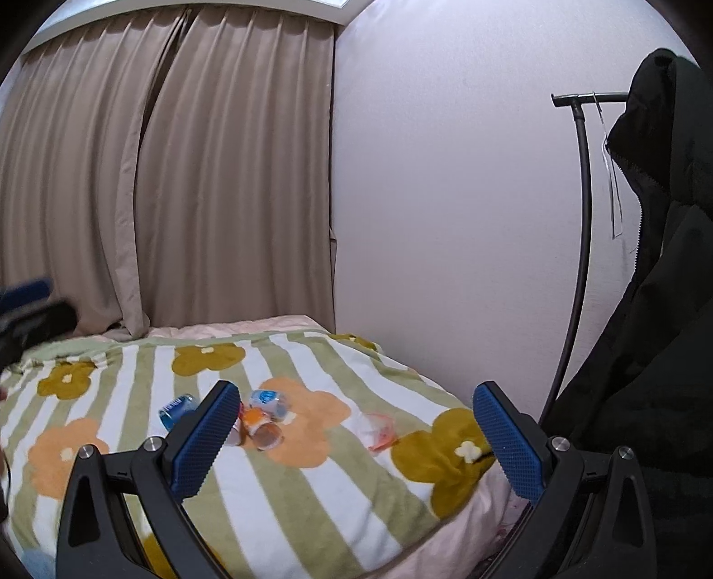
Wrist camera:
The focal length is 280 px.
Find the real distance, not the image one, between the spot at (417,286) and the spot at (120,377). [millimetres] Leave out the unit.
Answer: 971
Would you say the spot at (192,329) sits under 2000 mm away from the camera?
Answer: yes
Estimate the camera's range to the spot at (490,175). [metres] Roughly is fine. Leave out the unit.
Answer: 0.60
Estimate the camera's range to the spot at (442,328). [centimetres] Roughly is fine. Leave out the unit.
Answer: 78
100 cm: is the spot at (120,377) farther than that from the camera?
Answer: no
